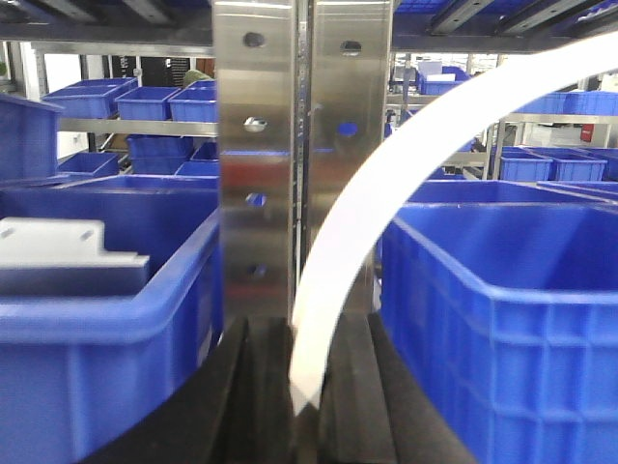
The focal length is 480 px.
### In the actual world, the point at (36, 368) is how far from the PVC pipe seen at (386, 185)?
23.3 cm

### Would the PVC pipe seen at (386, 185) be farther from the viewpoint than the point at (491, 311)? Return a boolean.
false

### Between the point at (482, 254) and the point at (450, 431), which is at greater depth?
the point at (482, 254)

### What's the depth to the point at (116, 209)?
72.2 cm

